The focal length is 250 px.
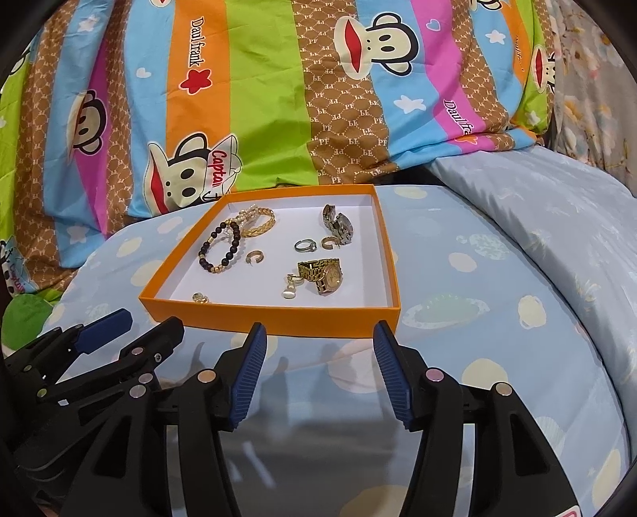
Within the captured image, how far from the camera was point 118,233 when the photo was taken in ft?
1.187

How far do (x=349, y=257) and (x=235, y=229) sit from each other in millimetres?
126

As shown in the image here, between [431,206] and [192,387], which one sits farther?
[431,206]

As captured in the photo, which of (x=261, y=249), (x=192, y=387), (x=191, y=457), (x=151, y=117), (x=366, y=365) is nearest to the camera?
(x=191, y=457)

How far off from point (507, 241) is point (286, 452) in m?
0.302

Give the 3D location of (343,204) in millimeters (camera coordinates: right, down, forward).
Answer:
(31, -83, 316)

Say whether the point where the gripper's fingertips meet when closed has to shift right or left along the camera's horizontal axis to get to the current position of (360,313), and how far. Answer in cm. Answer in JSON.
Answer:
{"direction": "right", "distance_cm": 2.4}

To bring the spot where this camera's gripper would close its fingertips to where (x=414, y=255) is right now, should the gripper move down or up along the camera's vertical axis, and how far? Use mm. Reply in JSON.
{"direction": "up", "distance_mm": 48}

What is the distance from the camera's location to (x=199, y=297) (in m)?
0.205

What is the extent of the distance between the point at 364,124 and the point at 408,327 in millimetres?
385

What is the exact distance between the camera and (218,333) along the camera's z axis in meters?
0.176

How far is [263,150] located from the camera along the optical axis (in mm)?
406

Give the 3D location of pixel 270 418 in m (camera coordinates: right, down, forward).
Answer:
(-0.029, 0.089, 0.125)

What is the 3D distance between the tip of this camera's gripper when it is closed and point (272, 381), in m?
0.051

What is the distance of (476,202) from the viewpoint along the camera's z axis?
0.284 m

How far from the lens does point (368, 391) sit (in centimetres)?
13.4

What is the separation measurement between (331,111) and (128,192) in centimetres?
45.2

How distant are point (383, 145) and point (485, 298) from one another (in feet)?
1.010

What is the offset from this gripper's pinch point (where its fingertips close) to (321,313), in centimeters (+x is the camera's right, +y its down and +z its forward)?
(0.0, -0.8, 2.2)

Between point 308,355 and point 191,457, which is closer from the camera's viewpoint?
point 191,457

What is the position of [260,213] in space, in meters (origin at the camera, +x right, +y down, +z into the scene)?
(-0.078, -0.072, 0.317)

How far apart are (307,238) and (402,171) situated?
9.92 inches

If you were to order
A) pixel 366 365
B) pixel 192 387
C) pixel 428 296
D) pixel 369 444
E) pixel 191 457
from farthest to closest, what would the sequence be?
pixel 428 296
pixel 366 365
pixel 369 444
pixel 192 387
pixel 191 457

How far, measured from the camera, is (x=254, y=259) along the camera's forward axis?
0.247 metres

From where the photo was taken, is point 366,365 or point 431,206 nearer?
point 366,365

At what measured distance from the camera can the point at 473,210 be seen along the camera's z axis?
291 mm

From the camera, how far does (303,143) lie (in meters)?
0.405
